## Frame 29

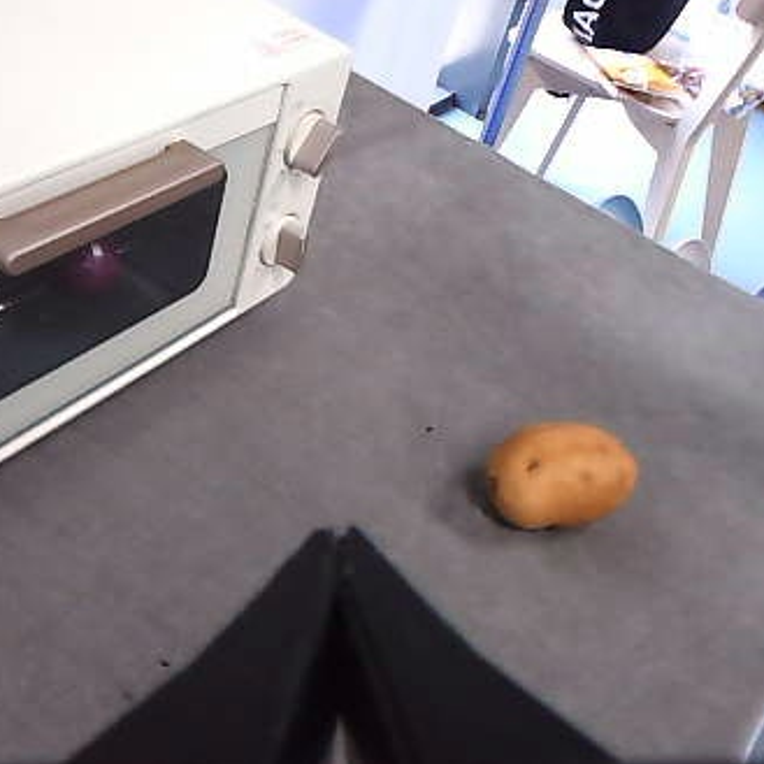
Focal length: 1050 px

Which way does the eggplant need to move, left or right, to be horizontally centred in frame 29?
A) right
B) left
A
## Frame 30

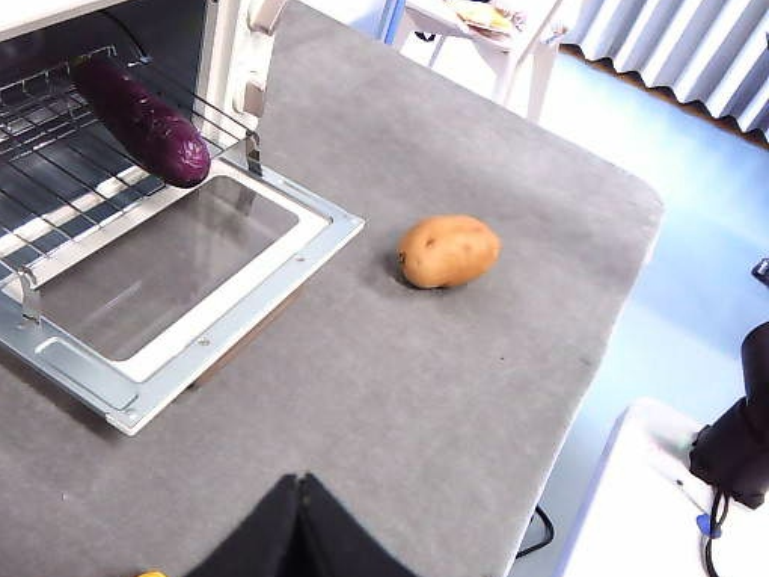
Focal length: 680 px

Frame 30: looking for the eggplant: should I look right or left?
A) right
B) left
B
